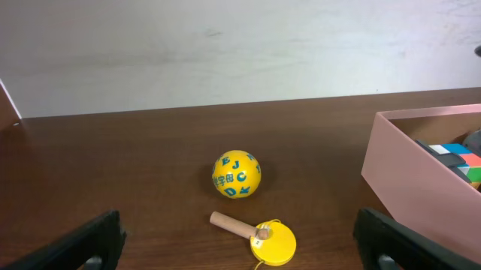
<question>The yellow lettered ball at pixel 236,171 width?</question>
<answer>6.1 cm</answer>
<question>Depth to the two-by-two colour cube at pixel 470,169, please.</question>
<answer>28.8 cm</answer>
<question>Work out how far the disc at pixel 273,250 is from the camera's viewpoint.</question>
<answer>25.6 cm</answer>
